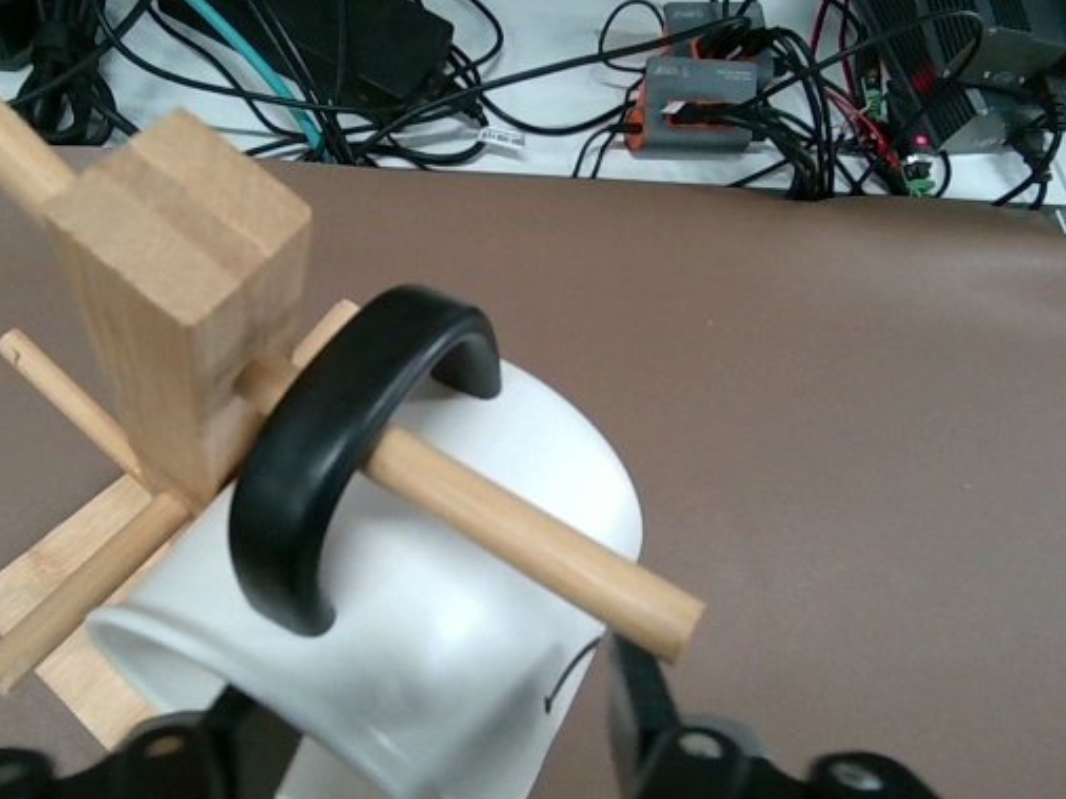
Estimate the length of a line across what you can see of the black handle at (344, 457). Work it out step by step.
True size ≈ 5.2 cm
Endpoints: (245, 596), (457, 301)
Size in the image = √((457 − 245)² + (596 − 301)²) = 363 px
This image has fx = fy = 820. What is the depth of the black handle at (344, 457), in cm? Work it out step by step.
Depth = focal length × true size ÷ size in the image = 820 × 5.2 ÷ 363 = 11.7 cm
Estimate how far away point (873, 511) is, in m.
0.54
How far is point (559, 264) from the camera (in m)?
0.54
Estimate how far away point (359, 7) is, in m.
0.56
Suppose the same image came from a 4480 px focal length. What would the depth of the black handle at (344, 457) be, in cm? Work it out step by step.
Depth = focal length × true size ÷ size in the image = 4480 × 5.2 ÷ 363 = 64.2 cm
